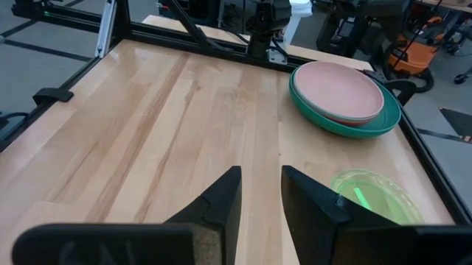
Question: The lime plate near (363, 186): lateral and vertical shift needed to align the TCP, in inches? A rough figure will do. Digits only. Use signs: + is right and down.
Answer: [8, 7]

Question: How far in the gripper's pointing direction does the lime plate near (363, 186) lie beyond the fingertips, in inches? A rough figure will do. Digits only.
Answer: 10

